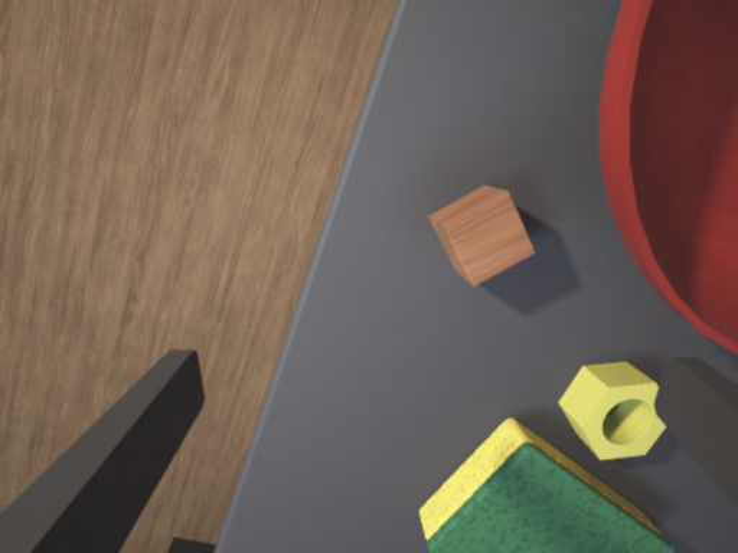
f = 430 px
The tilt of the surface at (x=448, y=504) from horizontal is 88 degrees.
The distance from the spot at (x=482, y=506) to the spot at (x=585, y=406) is 6.6 cm.
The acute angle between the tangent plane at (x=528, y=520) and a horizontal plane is 0 degrees.
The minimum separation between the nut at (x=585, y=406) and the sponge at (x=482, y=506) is 1.3 cm.
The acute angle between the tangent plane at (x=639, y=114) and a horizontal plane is 28 degrees.
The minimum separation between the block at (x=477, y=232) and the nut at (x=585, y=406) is 7.7 cm.
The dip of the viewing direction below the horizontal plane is 73 degrees.
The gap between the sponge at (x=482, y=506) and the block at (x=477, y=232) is 8.3 cm.
